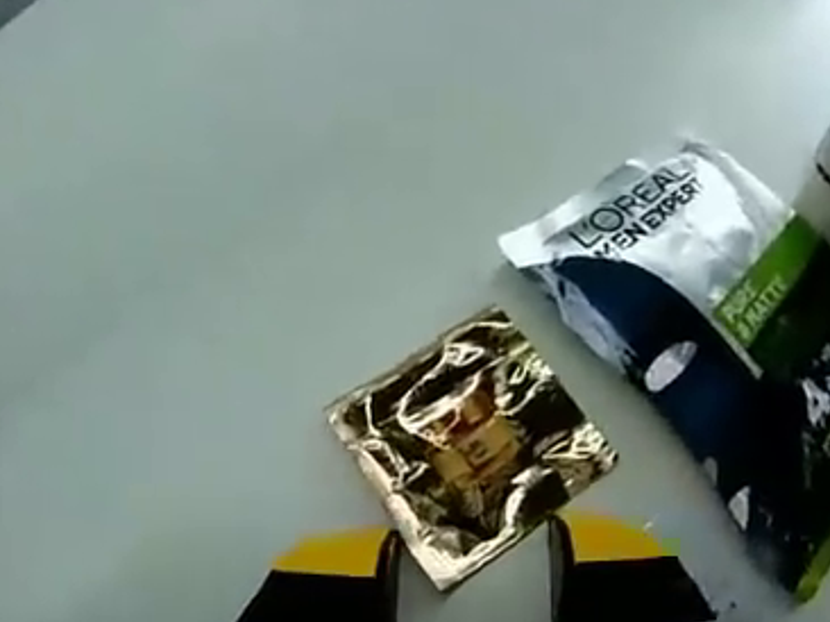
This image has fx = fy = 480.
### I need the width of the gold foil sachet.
~6.2 cm.

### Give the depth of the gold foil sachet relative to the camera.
~13.5 cm.

